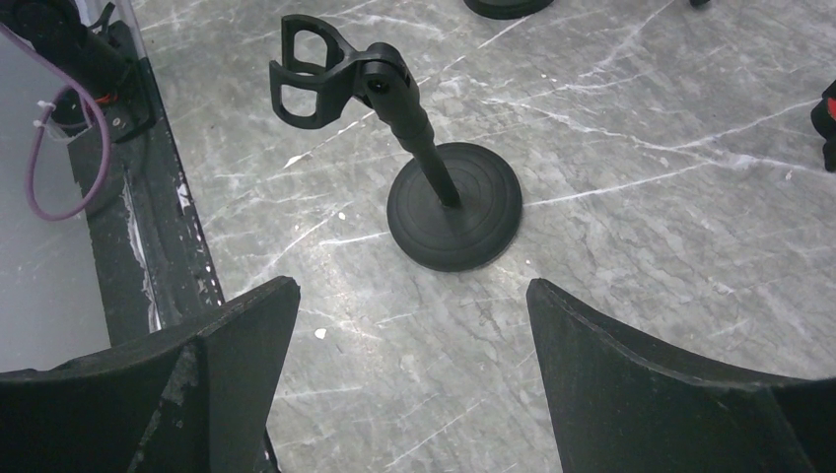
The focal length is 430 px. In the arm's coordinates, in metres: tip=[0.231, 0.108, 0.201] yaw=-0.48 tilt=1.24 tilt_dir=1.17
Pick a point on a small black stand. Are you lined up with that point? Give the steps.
Small black stand: pixel (453, 209)
Where the gripper would land if it went straight down: (479, 347)
Gap right in the image ≈ -0.014 m
Gap up in the image ≈ 0.110 m
Image right, in the arm's axes = (cos(yaw), sin(yaw)) = (cos(-0.48), sin(-0.48)) = (0.887, -0.462)
Image up, in the arm's axes = (-sin(yaw), cos(yaw)) = (0.462, 0.887)
Move = gap right · image right + gap up · image up = -0.014 · (0.887, -0.462) + 0.110 · (0.462, 0.887) = (0.038, 0.104) m
New position = tip + move = (0.231, 0.108) + (0.038, 0.104) = (0.269, 0.212) m
Distance to move = √(0.038² + 0.104²) = 0.111 m
Lined up (within 0.02 m)? 0.111 ≥ 0.02, so no
